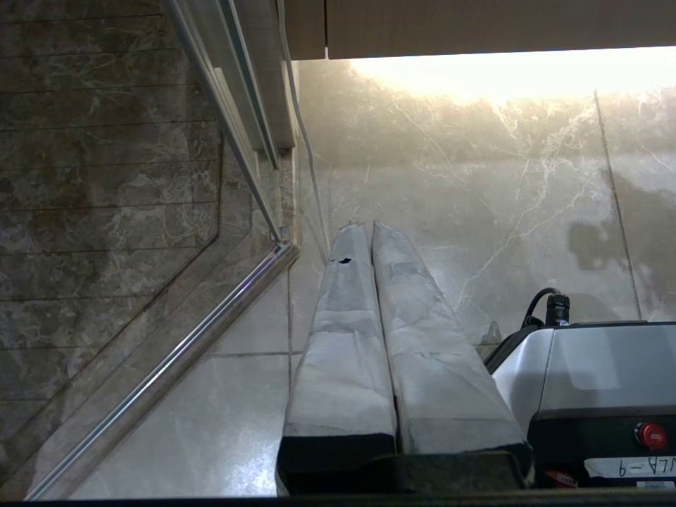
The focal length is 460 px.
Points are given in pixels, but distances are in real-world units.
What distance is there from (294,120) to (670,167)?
673mm

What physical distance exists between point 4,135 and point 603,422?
38.95 inches

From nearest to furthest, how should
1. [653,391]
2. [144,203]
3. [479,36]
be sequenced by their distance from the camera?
[653,391]
[479,36]
[144,203]

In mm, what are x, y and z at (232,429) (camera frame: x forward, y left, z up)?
(655, 159, -262)

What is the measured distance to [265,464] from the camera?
2.101 feet

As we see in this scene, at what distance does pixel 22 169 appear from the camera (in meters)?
0.748

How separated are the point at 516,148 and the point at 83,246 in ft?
2.488

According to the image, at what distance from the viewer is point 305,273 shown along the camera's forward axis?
74.7cm

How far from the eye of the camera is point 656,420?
0.459 meters

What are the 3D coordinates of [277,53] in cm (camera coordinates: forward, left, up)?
(54.0, 7.5, 24.1)

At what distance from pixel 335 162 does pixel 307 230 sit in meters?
0.138

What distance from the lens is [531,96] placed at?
0.846 meters

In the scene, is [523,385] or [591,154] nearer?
[523,385]

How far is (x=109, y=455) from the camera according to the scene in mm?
639

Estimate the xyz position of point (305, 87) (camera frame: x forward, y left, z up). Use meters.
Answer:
(0.848, 0.064, 0.312)

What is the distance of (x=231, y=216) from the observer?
29.44 inches

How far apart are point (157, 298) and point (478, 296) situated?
51.3cm

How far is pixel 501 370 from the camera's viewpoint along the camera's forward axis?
0.478 meters

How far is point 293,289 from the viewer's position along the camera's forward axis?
734mm

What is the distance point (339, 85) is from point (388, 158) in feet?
0.581

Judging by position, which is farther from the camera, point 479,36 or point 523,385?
point 479,36

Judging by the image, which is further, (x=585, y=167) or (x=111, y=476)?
(x=585, y=167)

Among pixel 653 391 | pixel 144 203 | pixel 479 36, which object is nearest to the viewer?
pixel 653 391
